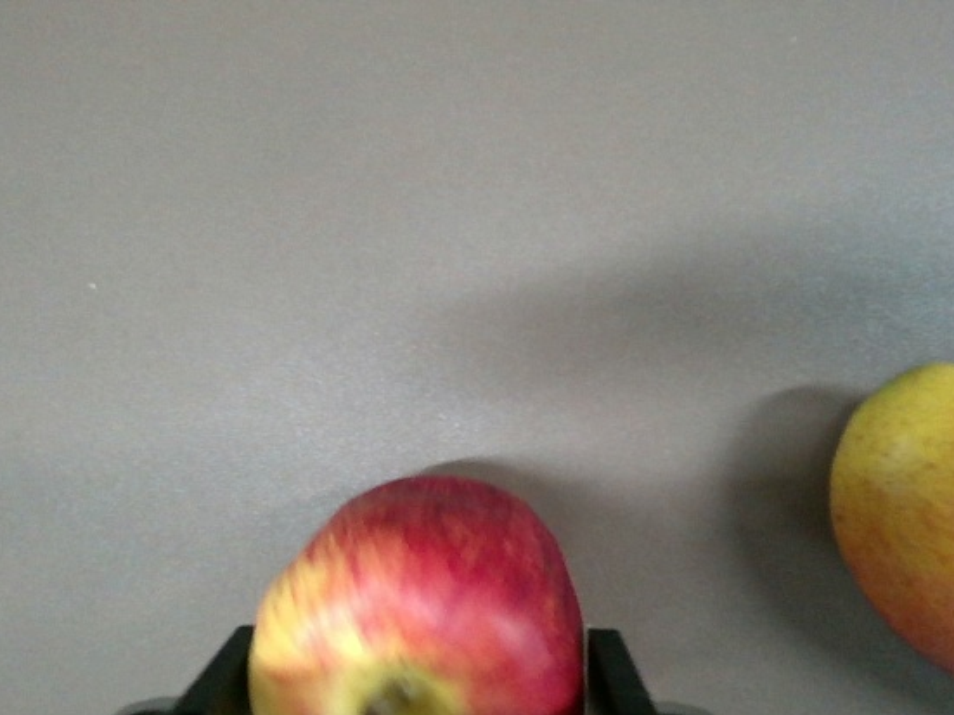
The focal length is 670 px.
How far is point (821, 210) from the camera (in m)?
0.167
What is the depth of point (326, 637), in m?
0.120
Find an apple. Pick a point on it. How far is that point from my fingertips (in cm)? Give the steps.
Where the fingertips would meet: at (427, 676), depth: about 16.4 cm
Apple: at (416, 657), depth: about 11.8 cm
Ahead = object depth - fingertip depth = 11.8 - 16.4 = -4.6 cm
Right of the fingertips: about 0.1 cm
Down from the fingertips: about -2.1 cm
Straight-line distance = sqrt(ahead^2 + right^2 + down^2) = sqrt((-4.6)^2 + 0.1^2 + (-2.1)^2) = 5.1 cm
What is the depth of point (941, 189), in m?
0.163
